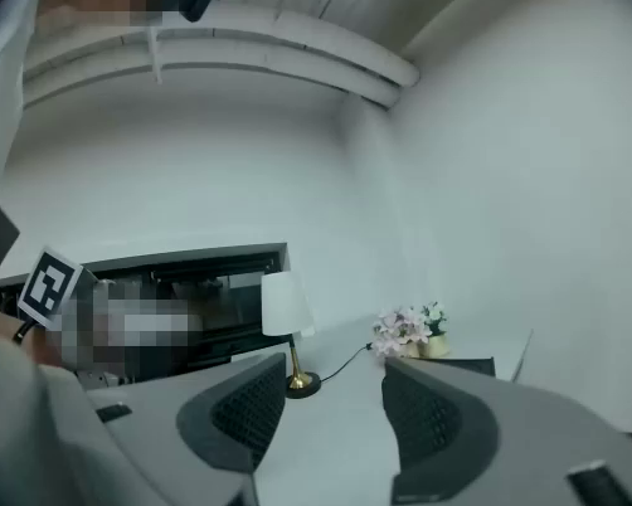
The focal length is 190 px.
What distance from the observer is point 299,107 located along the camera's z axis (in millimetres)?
1426

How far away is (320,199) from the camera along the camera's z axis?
4.431 ft

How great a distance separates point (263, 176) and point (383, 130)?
0.905m

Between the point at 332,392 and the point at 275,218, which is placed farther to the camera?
the point at 275,218

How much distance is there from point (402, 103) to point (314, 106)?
73.5 centimetres

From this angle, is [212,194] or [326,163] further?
[326,163]

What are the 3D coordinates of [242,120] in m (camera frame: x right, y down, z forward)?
(-0.564, -1.003, 1.246)

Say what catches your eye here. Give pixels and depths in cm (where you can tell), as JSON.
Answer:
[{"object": "lamp", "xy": [286, 322], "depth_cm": 49.0}, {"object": "tabletop", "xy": [330, 449]}]

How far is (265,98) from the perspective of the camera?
1286 millimetres

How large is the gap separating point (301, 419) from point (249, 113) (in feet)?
5.933

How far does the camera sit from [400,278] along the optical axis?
43.14 inches

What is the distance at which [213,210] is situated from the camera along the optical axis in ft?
3.559

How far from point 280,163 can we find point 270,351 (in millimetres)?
1228

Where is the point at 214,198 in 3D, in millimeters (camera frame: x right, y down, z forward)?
(-630, -344, 1100)

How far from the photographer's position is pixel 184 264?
3.900 feet

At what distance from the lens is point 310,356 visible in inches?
30.74

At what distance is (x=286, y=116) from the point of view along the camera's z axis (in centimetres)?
138.8

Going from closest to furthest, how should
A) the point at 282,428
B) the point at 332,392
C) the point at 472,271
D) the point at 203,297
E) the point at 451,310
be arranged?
the point at 282,428 < the point at 332,392 < the point at 472,271 < the point at 451,310 < the point at 203,297
